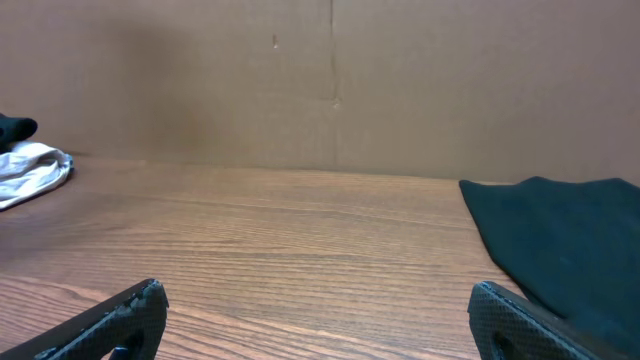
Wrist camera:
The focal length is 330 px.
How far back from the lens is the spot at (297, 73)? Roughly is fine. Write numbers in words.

fifty-eight centimetres

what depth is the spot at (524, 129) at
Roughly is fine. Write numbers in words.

fifty-five centimetres

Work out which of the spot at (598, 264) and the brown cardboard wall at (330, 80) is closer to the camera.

the spot at (598, 264)

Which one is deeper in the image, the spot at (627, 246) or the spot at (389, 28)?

the spot at (389, 28)

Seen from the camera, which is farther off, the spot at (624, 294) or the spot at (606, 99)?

the spot at (606, 99)

